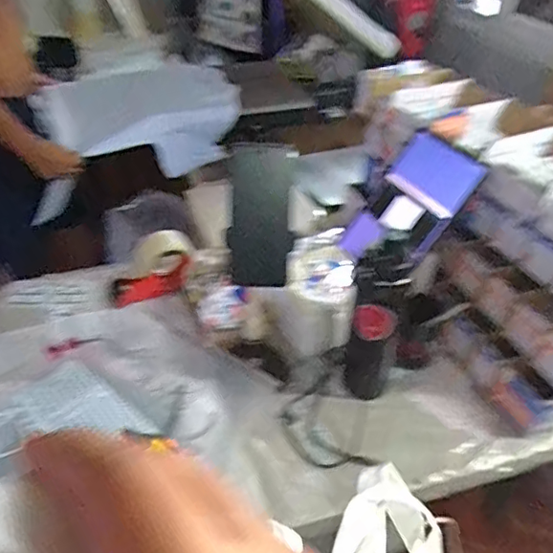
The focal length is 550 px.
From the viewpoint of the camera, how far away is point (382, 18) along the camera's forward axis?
77.68 inches

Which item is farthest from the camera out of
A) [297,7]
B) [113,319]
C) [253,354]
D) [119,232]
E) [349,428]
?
[297,7]

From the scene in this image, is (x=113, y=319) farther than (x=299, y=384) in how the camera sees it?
Yes

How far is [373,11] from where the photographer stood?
77.25 inches

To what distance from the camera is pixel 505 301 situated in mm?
839

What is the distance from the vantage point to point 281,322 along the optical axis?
2.838 feet

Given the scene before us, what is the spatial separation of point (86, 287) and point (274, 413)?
45.5 centimetres

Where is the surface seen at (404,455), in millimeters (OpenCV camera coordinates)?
(178, 249, 770)

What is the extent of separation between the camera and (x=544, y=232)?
796mm

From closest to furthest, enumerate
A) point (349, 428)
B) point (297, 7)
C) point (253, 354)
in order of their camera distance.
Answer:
1. point (349, 428)
2. point (253, 354)
3. point (297, 7)

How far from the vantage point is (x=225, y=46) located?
2.561 meters

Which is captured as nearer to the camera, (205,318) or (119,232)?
(205,318)

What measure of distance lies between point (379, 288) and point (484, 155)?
0.955 ft

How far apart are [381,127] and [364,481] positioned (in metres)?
0.709

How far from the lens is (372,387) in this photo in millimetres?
866

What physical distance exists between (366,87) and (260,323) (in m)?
0.516

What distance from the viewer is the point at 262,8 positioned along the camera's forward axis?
7.889ft

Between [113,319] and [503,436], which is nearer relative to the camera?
[503,436]

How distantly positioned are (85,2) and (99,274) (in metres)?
1.775

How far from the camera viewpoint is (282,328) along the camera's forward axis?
866 mm

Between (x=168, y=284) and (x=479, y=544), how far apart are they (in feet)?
3.380

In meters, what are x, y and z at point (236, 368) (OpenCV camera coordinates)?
(-0.064, 0.149, 0.896)

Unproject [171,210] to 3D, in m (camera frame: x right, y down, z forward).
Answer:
(-0.282, -0.179, 1.490)
